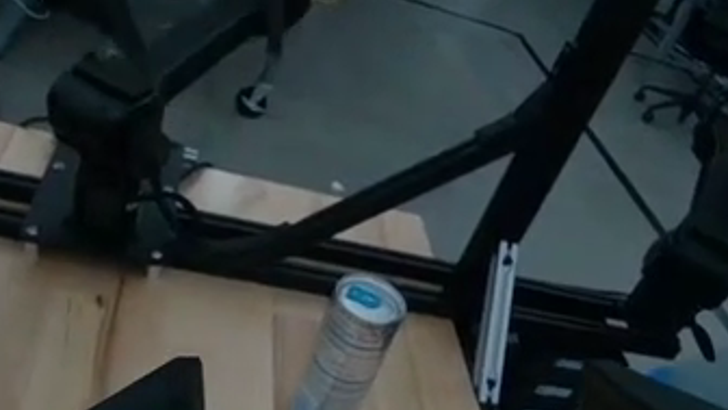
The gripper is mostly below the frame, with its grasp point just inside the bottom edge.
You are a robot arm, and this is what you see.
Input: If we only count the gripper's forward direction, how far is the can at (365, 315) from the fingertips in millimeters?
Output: 348
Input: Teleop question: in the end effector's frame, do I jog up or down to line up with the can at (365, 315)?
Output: down
